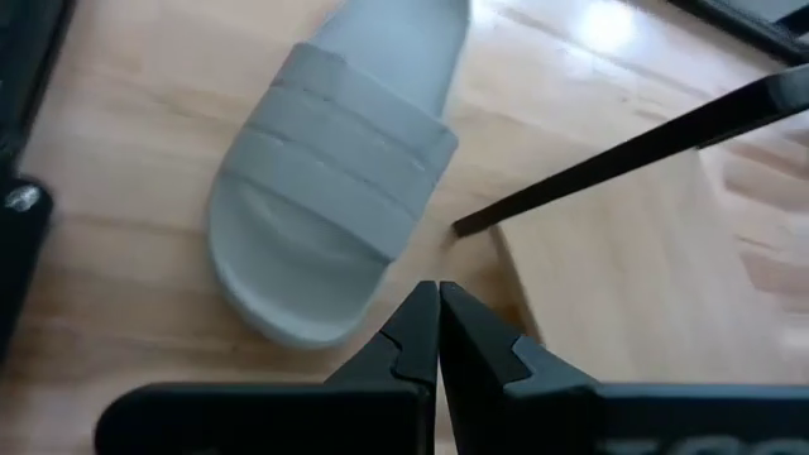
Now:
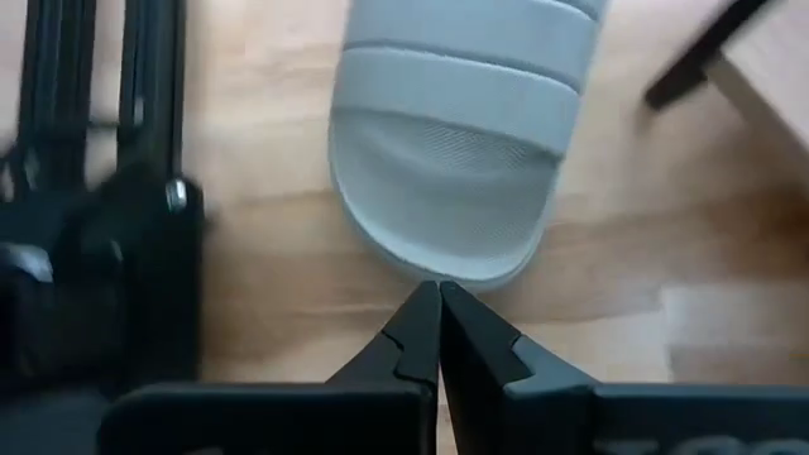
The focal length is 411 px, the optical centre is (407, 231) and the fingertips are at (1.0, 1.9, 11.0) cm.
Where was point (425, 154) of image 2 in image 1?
[292, 231]
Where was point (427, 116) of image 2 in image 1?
[303, 205]
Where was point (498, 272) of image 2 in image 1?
[328, 337]
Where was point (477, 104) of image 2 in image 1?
[344, 208]
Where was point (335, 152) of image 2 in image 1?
[215, 204]
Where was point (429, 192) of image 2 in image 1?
[287, 259]
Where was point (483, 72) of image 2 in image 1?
[355, 187]
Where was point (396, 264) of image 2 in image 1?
[241, 311]
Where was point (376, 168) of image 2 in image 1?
[246, 229]
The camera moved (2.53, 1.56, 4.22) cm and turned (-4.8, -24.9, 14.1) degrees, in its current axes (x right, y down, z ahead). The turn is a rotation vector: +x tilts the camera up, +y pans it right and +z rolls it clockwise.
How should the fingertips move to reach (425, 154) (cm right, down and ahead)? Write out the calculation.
Same point in image 1: (292, 231)
Lens distortion: small
With the camera's turn undone = (292, 231) rotated by (4.8, 24.9, -14.1) degrees = (471, 202)
Parallax in y = 202 - 154 = 48 px
Pixels from centre = 202 - 231 = -29 px
Depth = (focal length * move down - pixels from centre * move ahead) / parallax = (411 * 1.56 - (-29) * 4.22) / 48 = (641.16 - (-122.38)) / 48 = 763.54 / 48 = 15.9 cm
Right of the camera = (x - centre x) * depth / focal length = (425 - 407) * 15.9 / 411 = 0.7 cm
Down from the camera = (y - centre y) * depth / focal length = (154 - 231) * 15.9 / 411 = -3.0 cm
From the fingertips = (right, down, depth) - fingertips = (0.7, -3.0, 15.9) - (1.0, 1.9, 11.0) = (-0.3, -4.9, 4.9) cm
Would closing now pinch that exact spot? no
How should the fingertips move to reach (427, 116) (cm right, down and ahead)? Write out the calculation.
Same point in image 1: (303, 205)
Lens distortion: small
With the camera's turn undone = (303, 205) rotated by (4.8, 24.9, -14.1) degrees = (475, 175)
Parallax in y = 175 - 116 = 59 px
Pixels from centre = 175 - 231 = -56 px
Depth = (focal length * move down - pixels from centre * move ahead) / parallax = (411 * 1.56 - (-56) * 4.22) / 59 = (641.16 - (-236.32)) / 59 = 877.48 / 59 = 14.9 cm
Right of the camera = (x - centre x) * depth / focal length = (427 - 407) * 14.9 / 411 = 0.7 cm
Down from the camera = (y - centre y) * depth / focal length = (116 - 231) * 14.9 / 411 = -4.2 cm
From the fingertips = (right, down, depth) - fingertips = (0.7, -4.2, 14.9) - (1.0, 1.9, 11.0) = (-0.3, -6.1, 3.9) cm
Would closing now pinch that exact spot? no
